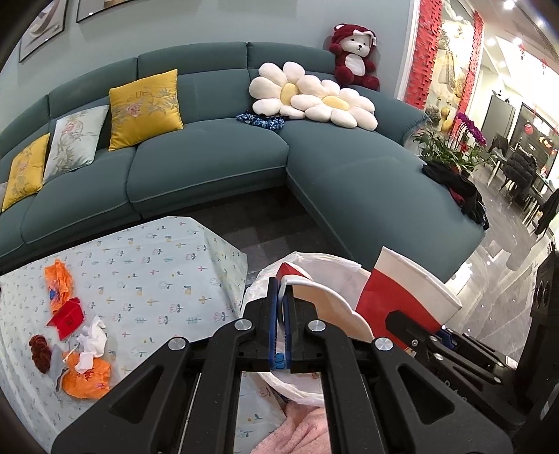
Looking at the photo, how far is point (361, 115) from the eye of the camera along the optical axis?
41.19 inches

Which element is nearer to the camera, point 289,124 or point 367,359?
point 367,359

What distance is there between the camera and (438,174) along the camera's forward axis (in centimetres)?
70.1

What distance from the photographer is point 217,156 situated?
781 millimetres

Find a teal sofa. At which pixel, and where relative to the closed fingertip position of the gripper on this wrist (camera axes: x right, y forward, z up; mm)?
(209, 165), offset (-269, 634, 270)

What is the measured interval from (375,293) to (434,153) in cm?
162.1

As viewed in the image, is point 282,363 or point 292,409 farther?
point 292,409

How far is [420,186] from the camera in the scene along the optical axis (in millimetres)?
656

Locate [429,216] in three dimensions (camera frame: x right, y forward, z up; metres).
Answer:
(0.470, 0.559, 0.032)

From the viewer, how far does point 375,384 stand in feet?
0.176

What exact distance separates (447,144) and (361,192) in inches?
79.13

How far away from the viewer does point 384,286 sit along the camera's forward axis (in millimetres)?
161

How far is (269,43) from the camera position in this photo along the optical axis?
1050 millimetres

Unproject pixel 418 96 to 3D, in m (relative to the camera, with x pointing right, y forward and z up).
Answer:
(1.133, 1.257, 1.069)

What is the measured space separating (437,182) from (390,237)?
0.458 meters

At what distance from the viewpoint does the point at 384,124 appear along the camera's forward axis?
112.1 cm

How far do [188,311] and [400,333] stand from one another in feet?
0.977

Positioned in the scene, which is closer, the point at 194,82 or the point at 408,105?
the point at 194,82
